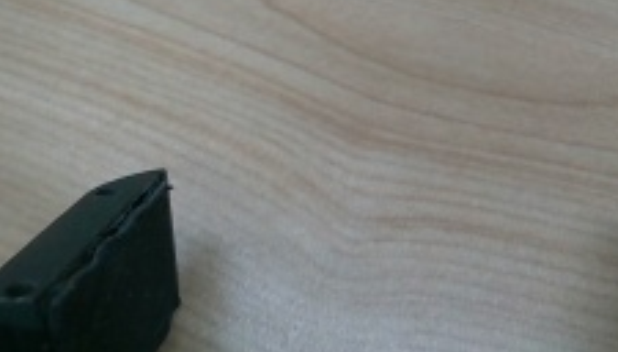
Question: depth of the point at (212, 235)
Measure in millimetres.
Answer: ~111 mm

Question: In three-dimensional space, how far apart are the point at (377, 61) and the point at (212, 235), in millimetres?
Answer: ~49 mm

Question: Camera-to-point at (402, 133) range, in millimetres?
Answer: ~117 mm

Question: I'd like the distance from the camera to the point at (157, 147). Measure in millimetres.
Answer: ~121 mm

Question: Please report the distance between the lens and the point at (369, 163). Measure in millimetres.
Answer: ~115 mm

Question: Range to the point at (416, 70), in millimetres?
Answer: ~124 mm

